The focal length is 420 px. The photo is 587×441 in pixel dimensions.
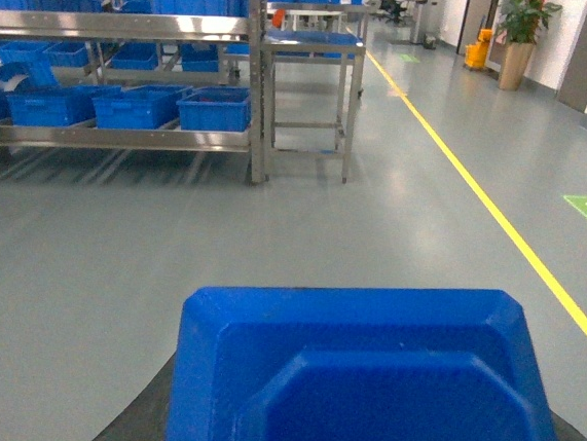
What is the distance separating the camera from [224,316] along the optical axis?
67 mm

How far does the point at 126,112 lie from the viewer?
220.3 centimetres

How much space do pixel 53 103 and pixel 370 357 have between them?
2600 mm

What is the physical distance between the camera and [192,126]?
220.3 cm

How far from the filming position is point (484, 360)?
0.064m

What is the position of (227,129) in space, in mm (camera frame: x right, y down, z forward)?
(-350, -486, 2208)

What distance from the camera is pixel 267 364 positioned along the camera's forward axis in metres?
0.067

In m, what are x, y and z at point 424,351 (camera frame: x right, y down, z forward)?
(0.020, 0.020, 0.065)

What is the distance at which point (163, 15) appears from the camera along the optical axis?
1.889 m

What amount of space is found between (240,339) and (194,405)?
0.040 feet

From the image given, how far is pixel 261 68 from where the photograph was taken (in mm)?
2353

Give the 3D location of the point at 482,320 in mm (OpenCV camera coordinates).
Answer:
(30, 16, 65)

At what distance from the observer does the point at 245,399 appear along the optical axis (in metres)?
0.065

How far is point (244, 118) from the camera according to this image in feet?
7.266
